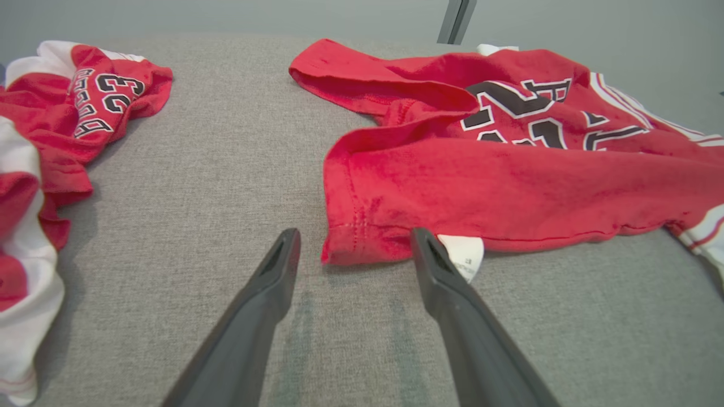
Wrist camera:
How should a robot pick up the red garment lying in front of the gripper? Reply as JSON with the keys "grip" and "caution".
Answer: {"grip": "pinch a fold of the fabric gently between the fingers", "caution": "lift slowly so the cloth does not snag or slip"}
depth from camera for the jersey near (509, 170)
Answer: ~15.9 centimetres
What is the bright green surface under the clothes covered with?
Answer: The surface is grey, not green.
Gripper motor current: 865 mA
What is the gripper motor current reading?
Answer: The gripper motor current is 865 mA.
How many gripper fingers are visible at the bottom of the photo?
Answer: There are two gripper fingers visible.
